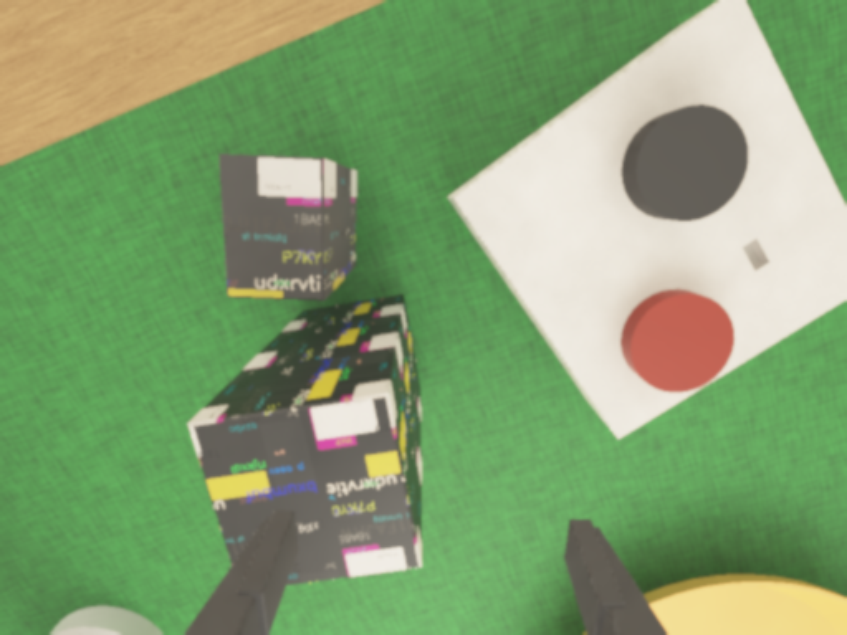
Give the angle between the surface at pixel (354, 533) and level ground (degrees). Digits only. 0
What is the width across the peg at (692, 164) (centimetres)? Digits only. 4.8
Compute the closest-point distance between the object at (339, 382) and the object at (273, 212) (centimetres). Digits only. 2.1
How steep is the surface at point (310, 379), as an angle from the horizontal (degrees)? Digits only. 90
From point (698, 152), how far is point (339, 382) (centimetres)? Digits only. 17.9
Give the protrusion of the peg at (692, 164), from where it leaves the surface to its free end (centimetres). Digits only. 1.6
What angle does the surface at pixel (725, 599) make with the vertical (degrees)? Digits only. 90
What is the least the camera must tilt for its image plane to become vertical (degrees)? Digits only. 76
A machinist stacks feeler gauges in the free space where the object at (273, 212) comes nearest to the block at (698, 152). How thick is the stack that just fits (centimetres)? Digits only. 5.2
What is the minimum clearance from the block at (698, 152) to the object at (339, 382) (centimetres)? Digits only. 5.3
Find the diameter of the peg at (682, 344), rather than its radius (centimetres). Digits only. 5.0
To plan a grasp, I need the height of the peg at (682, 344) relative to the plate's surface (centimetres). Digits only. 1.2
